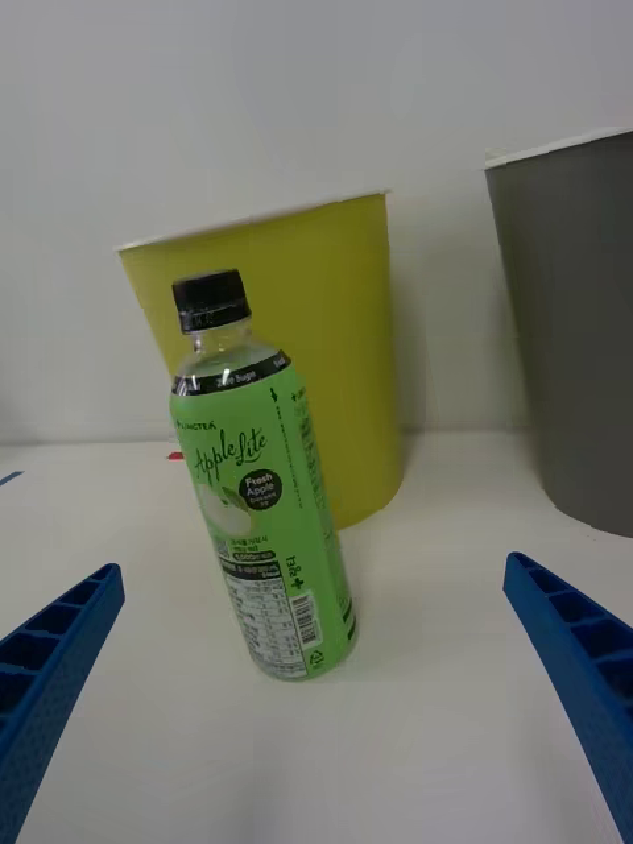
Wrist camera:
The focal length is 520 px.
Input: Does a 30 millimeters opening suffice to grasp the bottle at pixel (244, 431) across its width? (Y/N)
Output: N
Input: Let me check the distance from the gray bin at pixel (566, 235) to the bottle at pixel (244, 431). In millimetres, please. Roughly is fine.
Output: Straight line: 193 millimeters.
